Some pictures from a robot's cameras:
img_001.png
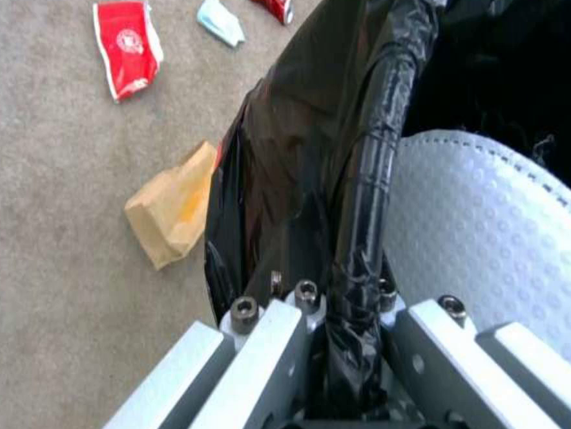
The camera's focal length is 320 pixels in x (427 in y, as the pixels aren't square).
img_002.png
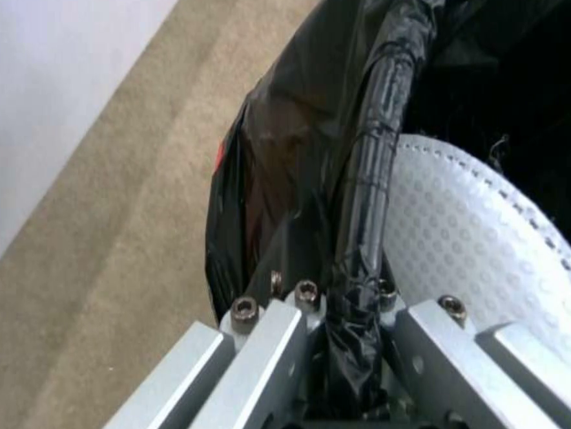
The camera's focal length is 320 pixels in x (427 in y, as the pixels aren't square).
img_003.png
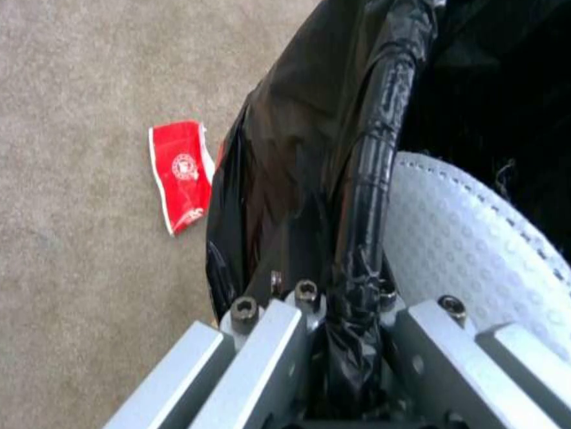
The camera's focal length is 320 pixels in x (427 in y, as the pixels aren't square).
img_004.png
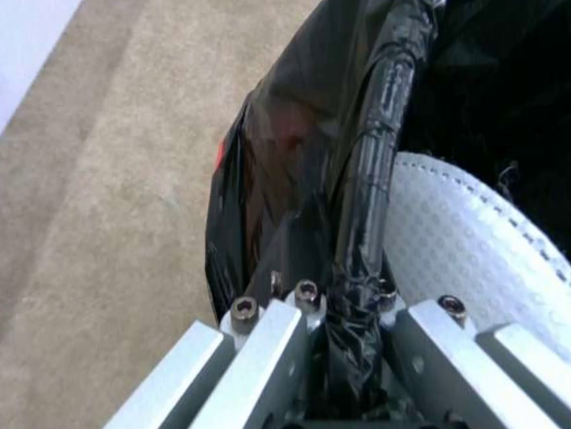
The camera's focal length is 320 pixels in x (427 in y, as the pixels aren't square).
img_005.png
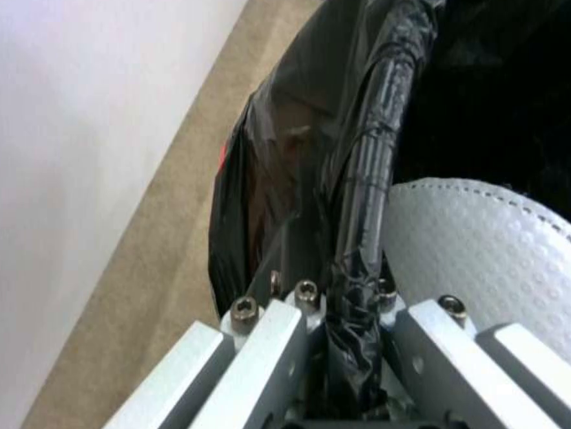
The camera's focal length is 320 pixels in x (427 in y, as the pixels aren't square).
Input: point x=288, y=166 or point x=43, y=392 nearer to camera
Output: Point x=288, y=166.
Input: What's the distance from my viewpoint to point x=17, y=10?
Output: 298 millimetres.
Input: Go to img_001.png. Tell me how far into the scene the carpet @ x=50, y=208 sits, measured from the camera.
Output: 460 millimetres.
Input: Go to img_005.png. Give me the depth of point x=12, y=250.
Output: 345 millimetres.
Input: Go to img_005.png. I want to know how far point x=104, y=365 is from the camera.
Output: 501 millimetres.
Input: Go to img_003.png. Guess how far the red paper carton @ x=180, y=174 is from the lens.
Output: 546 millimetres.
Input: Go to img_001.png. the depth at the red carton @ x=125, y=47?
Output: 570 millimetres.
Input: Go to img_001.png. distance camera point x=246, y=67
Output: 751 millimetres.
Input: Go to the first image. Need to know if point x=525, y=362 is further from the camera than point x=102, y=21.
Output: Nope.
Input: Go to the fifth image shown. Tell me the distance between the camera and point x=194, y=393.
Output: 70 millimetres.
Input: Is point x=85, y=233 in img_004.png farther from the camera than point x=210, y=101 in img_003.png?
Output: Nope.
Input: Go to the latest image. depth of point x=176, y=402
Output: 66 millimetres.
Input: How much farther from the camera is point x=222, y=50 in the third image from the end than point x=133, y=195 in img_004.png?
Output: 218 millimetres.
